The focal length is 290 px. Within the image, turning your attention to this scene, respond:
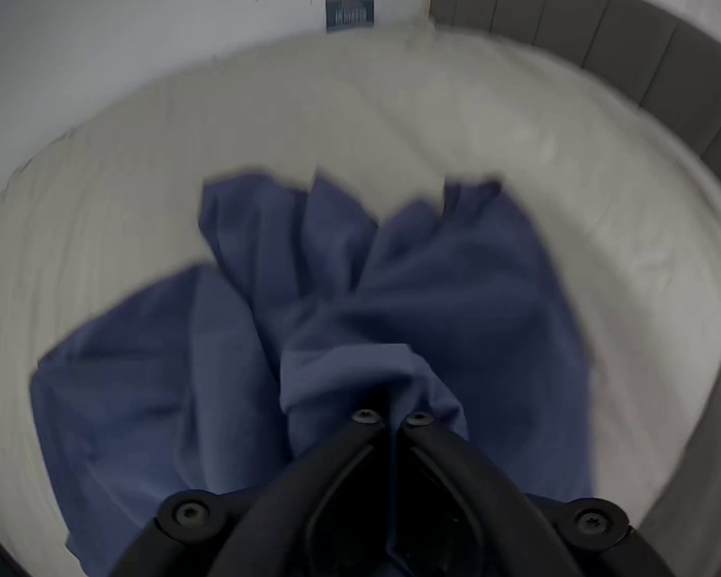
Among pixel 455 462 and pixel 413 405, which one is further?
pixel 413 405

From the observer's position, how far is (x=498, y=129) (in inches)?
9.97

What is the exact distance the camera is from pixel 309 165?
0.231 meters

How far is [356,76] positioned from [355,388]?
1.278ft

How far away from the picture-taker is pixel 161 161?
0.259 m

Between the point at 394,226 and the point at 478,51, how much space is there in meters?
0.494

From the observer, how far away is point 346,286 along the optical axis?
6.30 inches

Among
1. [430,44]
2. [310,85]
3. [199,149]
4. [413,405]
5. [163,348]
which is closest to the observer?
[413,405]

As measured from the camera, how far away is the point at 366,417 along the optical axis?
90 millimetres

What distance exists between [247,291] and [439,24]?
32.06 inches

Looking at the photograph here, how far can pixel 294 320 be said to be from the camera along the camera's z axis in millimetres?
152

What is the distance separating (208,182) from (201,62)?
0.643m

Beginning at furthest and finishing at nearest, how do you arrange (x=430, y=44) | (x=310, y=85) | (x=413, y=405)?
(x=430, y=44)
(x=310, y=85)
(x=413, y=405)

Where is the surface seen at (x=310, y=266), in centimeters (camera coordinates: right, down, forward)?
(-3.0, -1.3, 17.2)

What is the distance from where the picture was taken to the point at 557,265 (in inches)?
6.78

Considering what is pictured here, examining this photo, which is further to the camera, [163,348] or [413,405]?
[163,348]

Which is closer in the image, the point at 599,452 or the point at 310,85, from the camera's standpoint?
the point at 599,452

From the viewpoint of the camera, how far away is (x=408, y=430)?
0.266 feet

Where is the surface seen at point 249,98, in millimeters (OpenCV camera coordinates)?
(-156, -246, 314)

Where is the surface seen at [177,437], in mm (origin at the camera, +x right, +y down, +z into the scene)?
(-104, 83, 129)

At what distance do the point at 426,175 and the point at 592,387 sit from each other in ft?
0.658

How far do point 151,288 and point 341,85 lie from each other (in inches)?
12.55

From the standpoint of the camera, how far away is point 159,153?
0.881 feet
